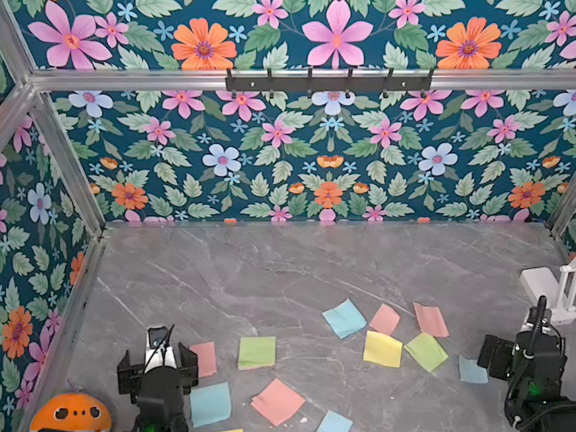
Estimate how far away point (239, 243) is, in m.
1.187
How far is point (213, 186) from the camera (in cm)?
118.0
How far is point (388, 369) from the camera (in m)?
0.973
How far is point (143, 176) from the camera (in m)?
1.145
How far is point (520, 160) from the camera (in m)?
1.120
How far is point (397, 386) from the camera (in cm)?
95.3
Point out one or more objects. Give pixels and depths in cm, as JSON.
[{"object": "torn green memo page", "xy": [424, 348], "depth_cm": 100.6}]
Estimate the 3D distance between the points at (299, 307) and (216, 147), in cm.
40.5
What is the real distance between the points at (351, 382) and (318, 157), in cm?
51.6
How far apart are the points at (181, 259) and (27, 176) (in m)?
0.363
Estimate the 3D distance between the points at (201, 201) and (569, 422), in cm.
91.5
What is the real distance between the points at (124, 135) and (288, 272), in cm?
47.2
